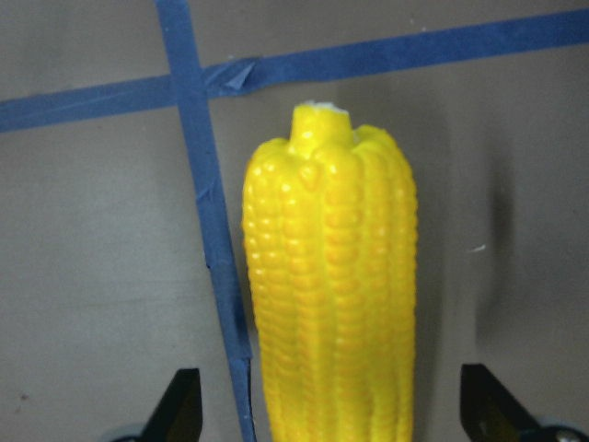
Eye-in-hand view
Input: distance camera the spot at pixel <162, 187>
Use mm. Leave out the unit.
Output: 150
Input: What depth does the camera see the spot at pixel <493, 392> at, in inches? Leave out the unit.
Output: 4.7
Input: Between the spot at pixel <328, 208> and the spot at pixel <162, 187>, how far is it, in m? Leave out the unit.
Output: 0.073
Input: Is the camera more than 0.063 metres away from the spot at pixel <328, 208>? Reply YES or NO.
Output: YES
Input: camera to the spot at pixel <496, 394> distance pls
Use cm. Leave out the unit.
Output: 12.0
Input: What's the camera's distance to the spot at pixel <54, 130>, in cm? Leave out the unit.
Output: 14.5
